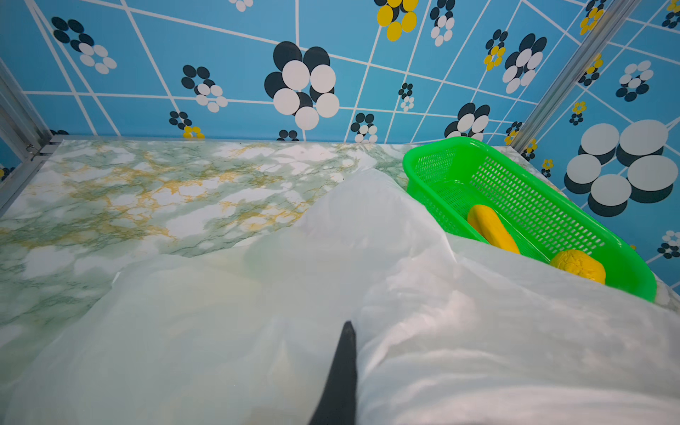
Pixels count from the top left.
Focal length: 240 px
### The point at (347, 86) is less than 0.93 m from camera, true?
Yes.

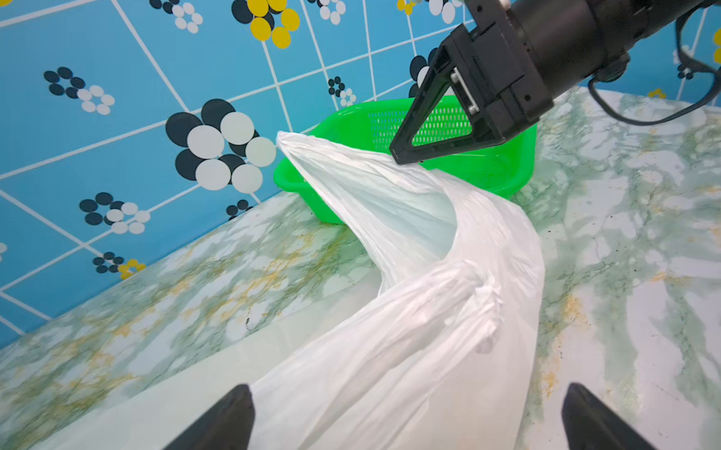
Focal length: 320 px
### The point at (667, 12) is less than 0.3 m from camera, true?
Yes.

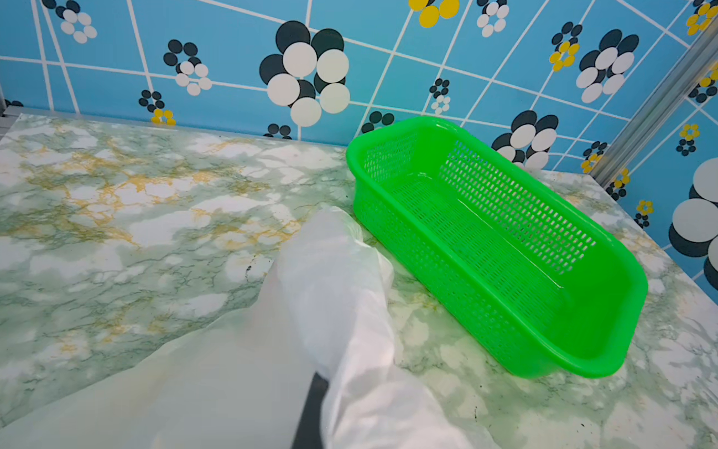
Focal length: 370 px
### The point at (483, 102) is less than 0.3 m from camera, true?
No.

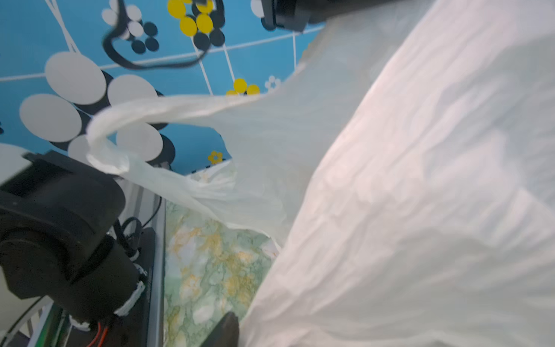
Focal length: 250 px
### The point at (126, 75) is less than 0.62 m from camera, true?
Yes.

